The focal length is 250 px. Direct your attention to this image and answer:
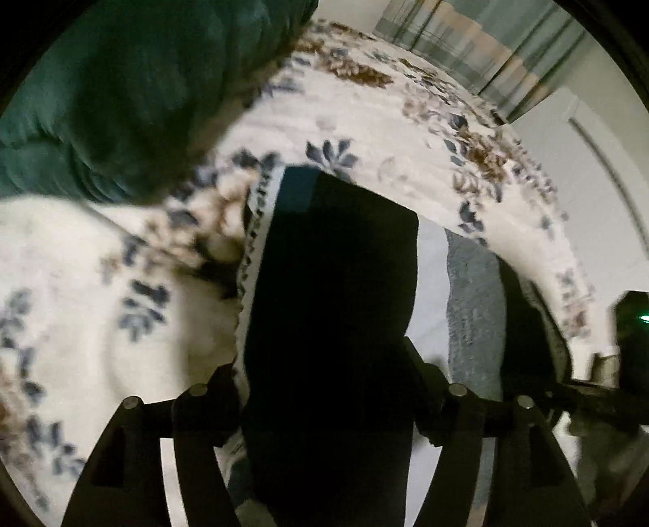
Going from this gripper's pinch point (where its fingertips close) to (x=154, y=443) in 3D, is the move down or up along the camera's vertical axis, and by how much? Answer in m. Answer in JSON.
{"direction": "down", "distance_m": 0.023}

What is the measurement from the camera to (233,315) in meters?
0.136

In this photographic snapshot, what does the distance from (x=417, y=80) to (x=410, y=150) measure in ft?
1.062

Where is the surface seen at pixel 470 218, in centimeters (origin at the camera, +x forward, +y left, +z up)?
(25.3, -17.3, 6.6)

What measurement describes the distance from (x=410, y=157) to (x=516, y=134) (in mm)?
800

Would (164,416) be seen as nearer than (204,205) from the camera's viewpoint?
Yes

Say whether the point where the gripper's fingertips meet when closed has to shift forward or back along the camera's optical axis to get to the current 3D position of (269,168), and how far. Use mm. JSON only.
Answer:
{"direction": "forward", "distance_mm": 54}

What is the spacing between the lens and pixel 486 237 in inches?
9.95

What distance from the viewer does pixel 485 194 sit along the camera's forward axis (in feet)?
0.946

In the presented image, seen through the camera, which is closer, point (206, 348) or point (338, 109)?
point (206, 348)

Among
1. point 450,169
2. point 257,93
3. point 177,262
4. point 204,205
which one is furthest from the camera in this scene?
point 450,169

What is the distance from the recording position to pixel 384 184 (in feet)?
0.721

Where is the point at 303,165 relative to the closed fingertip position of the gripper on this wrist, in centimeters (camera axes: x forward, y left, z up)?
(6.6, 1.8, 12.8)

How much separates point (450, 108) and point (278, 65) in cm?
34.6

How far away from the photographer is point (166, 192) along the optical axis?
14.8 centimetres

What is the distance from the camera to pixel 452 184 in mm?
262

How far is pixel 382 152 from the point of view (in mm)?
237

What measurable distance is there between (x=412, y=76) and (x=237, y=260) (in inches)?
21.54

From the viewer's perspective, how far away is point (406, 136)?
10.44 inches

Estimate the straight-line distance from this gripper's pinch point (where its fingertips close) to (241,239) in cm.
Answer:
8.4

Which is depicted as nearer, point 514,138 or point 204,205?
point 204,205

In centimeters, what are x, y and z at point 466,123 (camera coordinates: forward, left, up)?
(36.9, -28.3, 30.2)

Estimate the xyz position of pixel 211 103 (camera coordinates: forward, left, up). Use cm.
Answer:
(13.0, 8.0, 12.0)

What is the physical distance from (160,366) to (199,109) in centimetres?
16.2

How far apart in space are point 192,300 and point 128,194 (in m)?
0.090

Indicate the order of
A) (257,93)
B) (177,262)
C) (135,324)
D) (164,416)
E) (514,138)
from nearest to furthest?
1. (164,416)
2. (135,324)
3. (177,262)
4. (257,93)
5. (514,138)

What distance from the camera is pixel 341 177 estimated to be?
0.205 metres
